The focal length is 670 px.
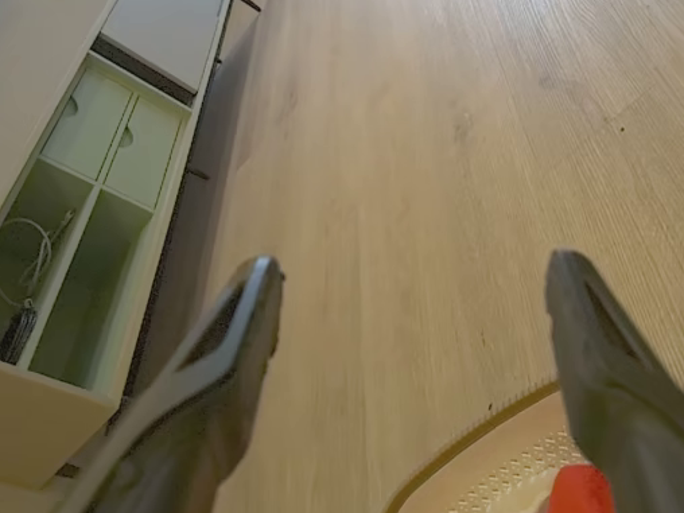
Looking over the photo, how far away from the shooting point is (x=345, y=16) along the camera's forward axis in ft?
5.980

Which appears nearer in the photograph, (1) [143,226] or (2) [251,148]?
(1) [143,226]

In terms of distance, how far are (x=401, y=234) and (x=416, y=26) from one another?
0.554 metres

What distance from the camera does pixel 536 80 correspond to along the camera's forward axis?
0.932m

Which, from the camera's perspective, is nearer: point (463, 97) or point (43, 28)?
point (463, 97)

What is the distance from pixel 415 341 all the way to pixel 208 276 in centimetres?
99.4

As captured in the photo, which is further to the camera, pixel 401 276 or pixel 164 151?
pixel 164 151

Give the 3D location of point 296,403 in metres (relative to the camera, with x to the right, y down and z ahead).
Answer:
(-0.068, 0.234, 1.130)

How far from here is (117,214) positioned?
1.733m

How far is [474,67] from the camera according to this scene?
3.612 ft

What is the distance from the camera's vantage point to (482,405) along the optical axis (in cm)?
76.3

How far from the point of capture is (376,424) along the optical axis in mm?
925

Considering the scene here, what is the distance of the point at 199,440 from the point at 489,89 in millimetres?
1021

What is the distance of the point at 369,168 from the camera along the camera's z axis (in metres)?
1.281

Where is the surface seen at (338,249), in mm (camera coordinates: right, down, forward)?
(-3, -11, 1247)

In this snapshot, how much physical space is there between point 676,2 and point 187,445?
85.9 cm

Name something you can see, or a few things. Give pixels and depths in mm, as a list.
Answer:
- basket [477, 475]: 560 mm
- low TV cabinet [72, 248]: 1434 mm

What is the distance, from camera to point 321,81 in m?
1.763
